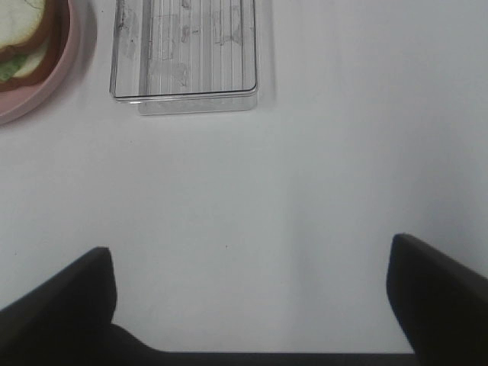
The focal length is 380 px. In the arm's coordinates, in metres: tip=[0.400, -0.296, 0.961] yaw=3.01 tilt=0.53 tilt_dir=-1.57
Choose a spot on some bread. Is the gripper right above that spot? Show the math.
Bread: at (26, 19)
Going straight down, the gripper lands at: (256, 244)
Error right in the picture ≈ -0.236 m
Error up in the picture ≈ 0.226 m
Picture right, in the arm's axes = (cos(yaw), sin(yaw)) = (cos(3.01), sin(3.01)) = (-0.991, 0.131)
Picture up, in the arm's axes = (-sin(yaw), cos(yaw)) = (-0.131, -0.991)
Move = error right · picture right + error up · picture up = -0.236 · (-0.991, 0.131) + 0.226 · (-0.131, -0.991) = (0.204, -0.255) m
New position = tip + move = (0.400, -0.296) + (0.204, -0.255) = (0.604, -0.551) m
Length of the move = √(0.204² + (-0.255)²) = 0.327 m
Lined up (within 0.02 m)? 0.327 ≥ 0.02, so no
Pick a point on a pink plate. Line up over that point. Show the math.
Pink plate: at (17, 102)
Going straight down, the gripper lands at: (256, 244)
Error right in the picture ≈ -0.245 m
Error up in the picture ≈ 0.142 m
Picture right, in the arm's axes = (cos(yaw), sin(yaw)) = (cos(3.01), sin(3.01)) = (-0.991, 0.131)
Picture up, in the arm's axes = (-sin(yaw), cos(yaw)) = (-0.131, -0.991)
Move = error right · picture right + error up · picture up = -0.245 · (-0.991, 0.131) + 0.142 · (-0.131, -0.991) = (0.224, -0.173) m
New position = tip + move = (0.400, -0.296) + (0.224, -0.173) = (0.624, -0.469) m
Length of the move = √(0.224² + (-0.173)²) = 0.283 m
Already lined up (within 0.02 m)? 0.283 ≥ 0.02, so no
